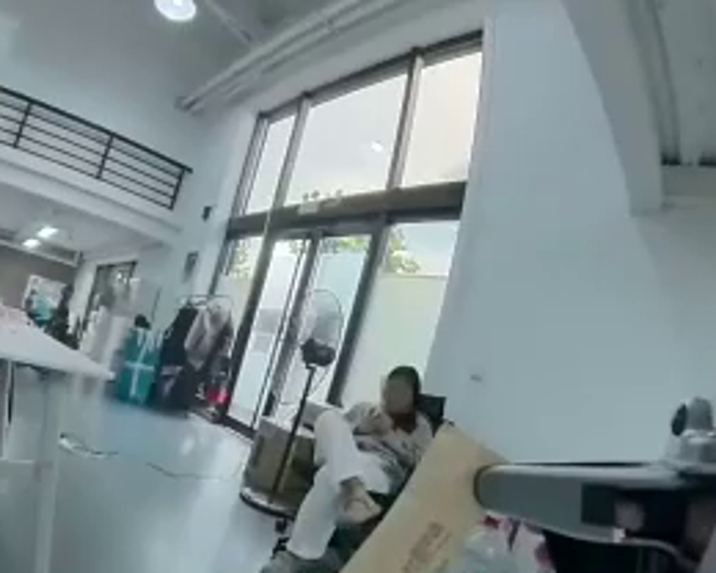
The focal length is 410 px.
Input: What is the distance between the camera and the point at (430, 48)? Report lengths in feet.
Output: Around 14.4 feet
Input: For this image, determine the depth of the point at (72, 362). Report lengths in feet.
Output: Around 2.9 feet
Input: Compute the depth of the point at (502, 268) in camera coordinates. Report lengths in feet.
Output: Around 9.8 feet
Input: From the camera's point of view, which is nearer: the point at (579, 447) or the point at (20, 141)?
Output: The point at (579, 447)
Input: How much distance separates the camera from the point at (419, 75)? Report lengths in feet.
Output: Around 14.4 feet
